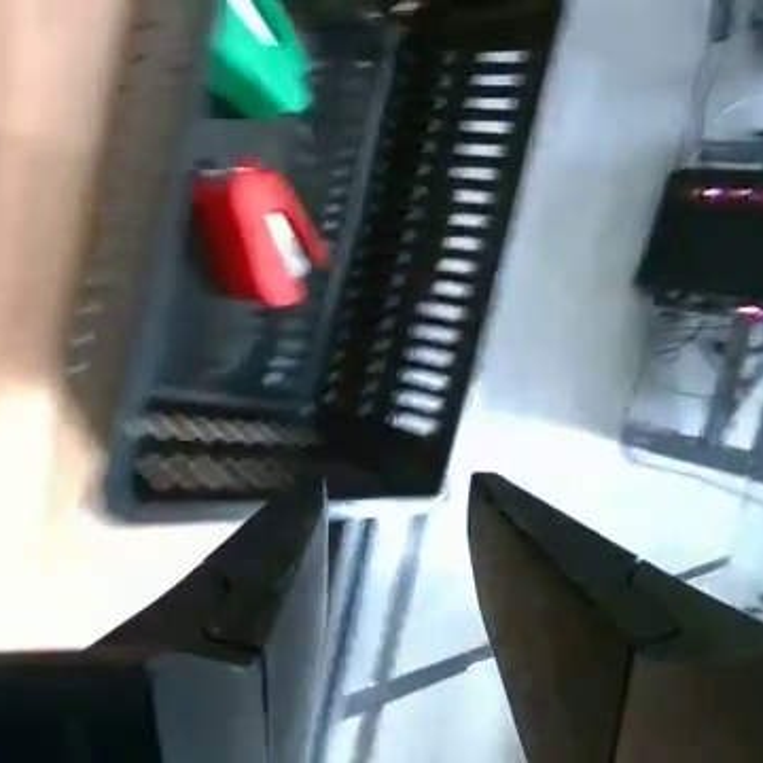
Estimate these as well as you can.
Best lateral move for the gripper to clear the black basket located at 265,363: right.
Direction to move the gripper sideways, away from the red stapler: right.
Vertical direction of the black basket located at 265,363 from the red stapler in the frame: down
